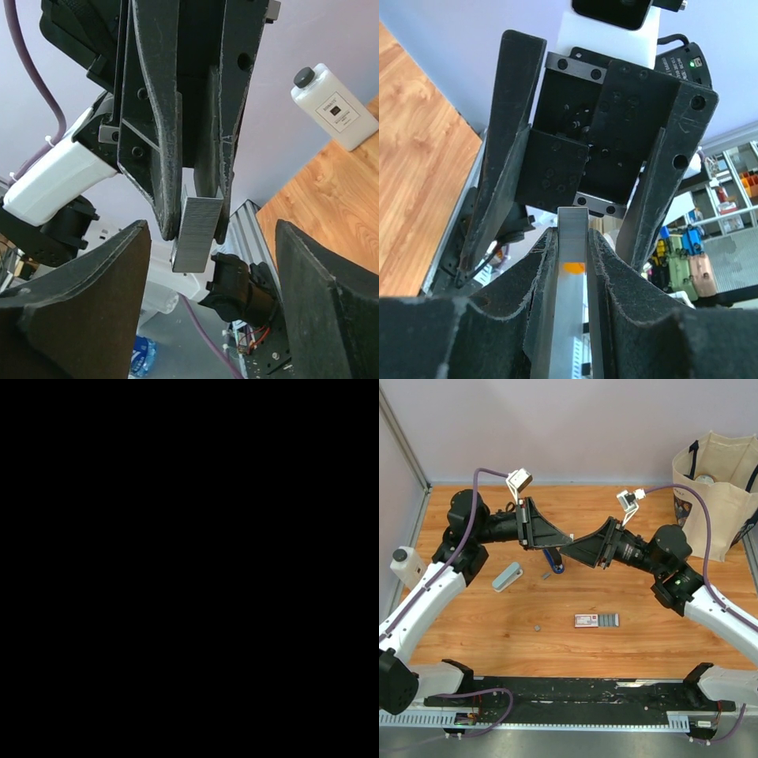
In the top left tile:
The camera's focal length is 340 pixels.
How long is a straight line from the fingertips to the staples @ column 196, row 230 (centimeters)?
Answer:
3.2 cm
